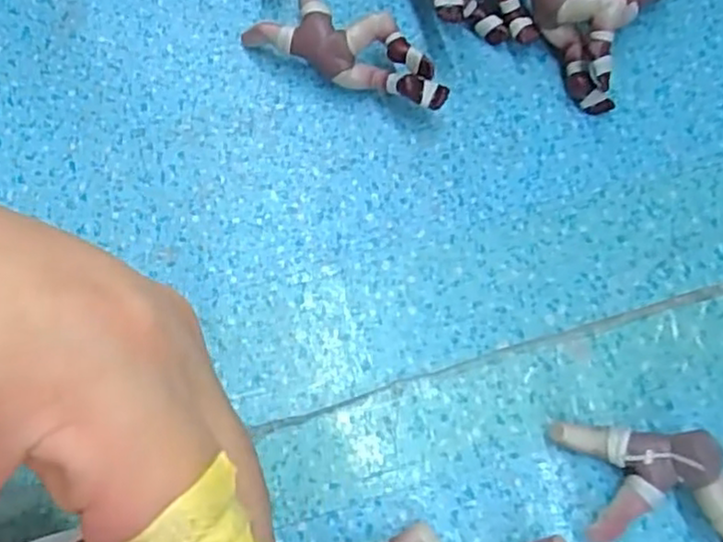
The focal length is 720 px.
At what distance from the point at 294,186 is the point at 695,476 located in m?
0.126

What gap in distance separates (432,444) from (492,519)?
2.3 cm

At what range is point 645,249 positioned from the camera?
21.1cm

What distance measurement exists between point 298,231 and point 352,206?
0.018 metres

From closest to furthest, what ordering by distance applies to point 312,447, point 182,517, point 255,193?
point 182,517 → point 312,447 → point 255,193

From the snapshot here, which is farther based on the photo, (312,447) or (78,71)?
(78,71)

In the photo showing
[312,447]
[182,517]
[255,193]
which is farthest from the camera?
[255,193]

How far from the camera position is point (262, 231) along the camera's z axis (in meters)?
0.208

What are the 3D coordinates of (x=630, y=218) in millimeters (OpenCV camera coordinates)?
(76, -16, 213)

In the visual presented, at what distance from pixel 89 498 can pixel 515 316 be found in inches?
5.34

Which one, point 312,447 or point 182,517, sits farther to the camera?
point 312,447

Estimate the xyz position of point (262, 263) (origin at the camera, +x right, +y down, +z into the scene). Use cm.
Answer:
(-2.9, -0.2, 20.5)

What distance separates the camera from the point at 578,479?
0.629 feet

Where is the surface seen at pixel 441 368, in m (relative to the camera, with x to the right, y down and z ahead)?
(0.021, 0.026, 0.198)

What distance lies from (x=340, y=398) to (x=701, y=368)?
96 mm

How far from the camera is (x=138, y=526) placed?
95mm

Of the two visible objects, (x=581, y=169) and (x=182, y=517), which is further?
(x=581, y=169)

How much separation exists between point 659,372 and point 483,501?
0.059 metres

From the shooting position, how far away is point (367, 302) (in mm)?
203

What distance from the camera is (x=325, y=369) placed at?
196mm

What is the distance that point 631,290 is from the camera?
207mm

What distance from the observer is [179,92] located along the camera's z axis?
220 mm

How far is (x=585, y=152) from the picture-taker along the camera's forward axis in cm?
21.9
